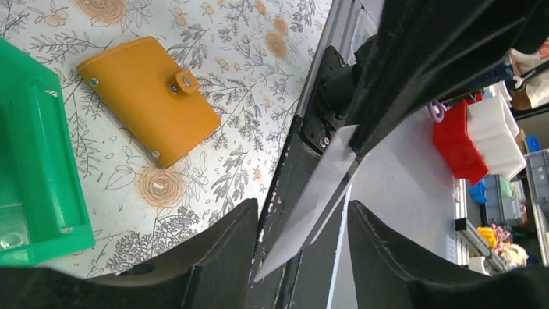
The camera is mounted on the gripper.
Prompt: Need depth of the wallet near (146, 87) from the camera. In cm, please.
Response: 28.6

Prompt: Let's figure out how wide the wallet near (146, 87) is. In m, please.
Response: 0.102

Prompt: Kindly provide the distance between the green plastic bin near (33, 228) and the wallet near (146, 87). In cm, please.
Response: 13.4

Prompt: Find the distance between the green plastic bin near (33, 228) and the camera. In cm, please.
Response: 21.1

